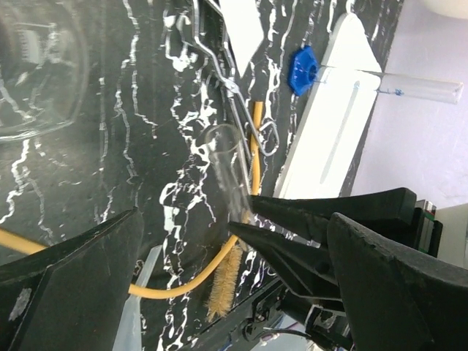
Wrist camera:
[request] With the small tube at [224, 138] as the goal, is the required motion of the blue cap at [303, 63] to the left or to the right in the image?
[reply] left
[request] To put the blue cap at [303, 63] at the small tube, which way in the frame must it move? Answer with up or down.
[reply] down
